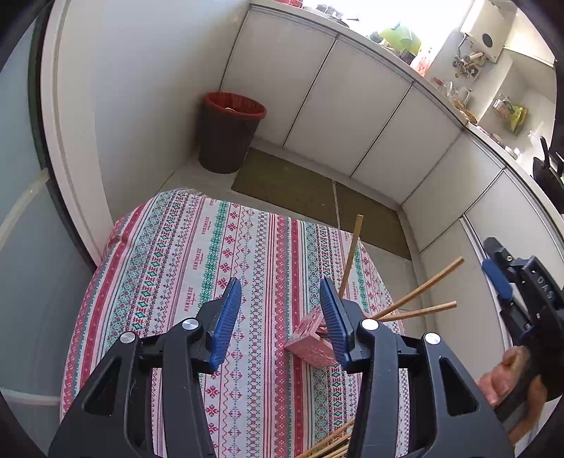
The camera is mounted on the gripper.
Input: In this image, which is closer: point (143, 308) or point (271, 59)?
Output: Point (143, 308).
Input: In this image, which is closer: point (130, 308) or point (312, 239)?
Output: Point (130, 308).
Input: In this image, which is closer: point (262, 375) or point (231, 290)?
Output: Point (231, 290).
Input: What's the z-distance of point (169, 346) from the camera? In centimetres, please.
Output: 6.2 cm.
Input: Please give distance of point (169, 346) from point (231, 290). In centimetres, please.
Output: 4.6 cm.
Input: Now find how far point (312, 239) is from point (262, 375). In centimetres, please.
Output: 29.6 cm.
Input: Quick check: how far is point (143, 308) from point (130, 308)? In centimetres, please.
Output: 2.3 cm.
